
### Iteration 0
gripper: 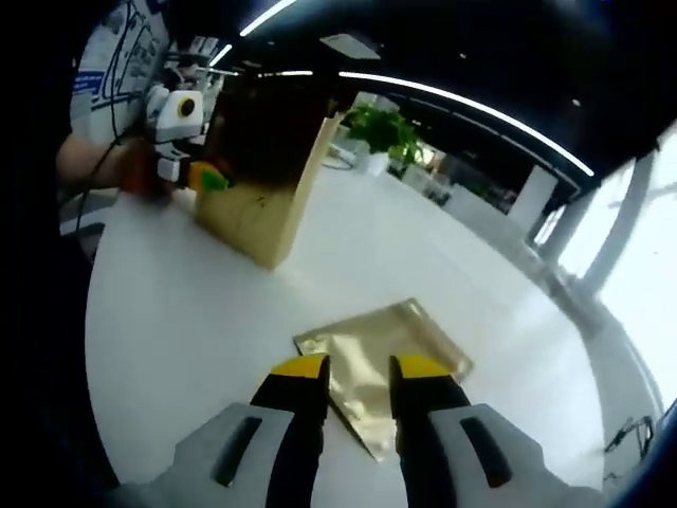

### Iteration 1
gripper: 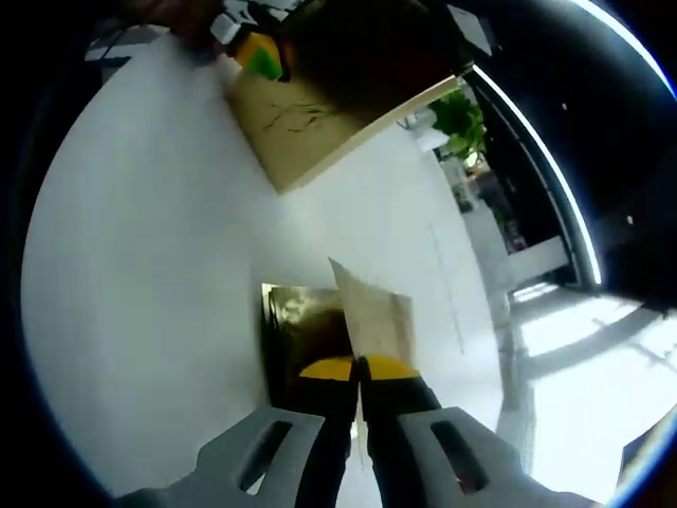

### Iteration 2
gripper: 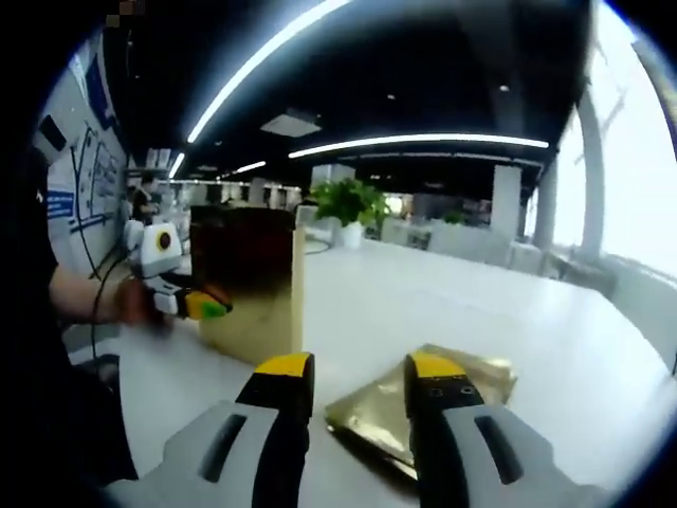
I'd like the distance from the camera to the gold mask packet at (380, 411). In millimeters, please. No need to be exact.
148 mm
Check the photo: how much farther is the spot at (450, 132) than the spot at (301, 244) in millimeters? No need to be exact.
3304 mm
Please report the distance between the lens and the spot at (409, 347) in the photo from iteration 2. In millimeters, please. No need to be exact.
286 mm
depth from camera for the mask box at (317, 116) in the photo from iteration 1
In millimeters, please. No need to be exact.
129 mm
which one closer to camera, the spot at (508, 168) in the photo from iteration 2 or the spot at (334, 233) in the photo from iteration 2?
the spot at (334, 233) in the photo from iteration 2
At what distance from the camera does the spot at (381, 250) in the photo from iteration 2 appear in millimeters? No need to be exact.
1049 mm
